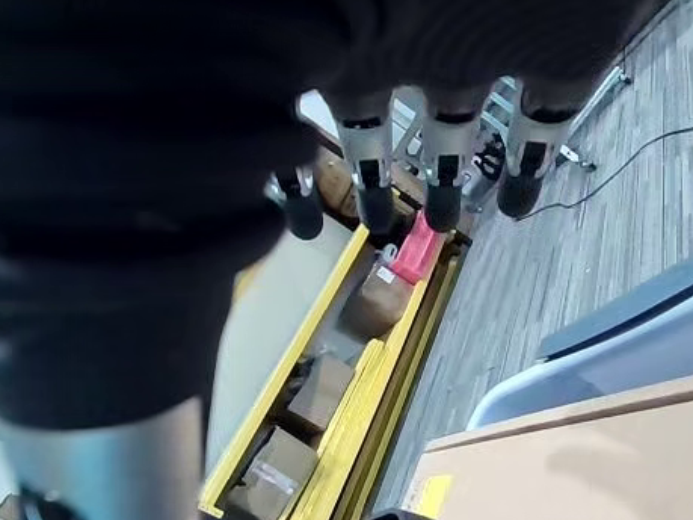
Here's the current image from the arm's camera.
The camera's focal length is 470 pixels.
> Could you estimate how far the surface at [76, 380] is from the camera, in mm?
66 mm
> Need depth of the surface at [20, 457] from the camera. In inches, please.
3.0 in
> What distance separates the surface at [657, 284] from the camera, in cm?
27.5 cm
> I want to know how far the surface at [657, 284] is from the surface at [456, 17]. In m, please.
0.266 m
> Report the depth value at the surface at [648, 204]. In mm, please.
1336 mm
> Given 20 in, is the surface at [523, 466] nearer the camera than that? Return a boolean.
true
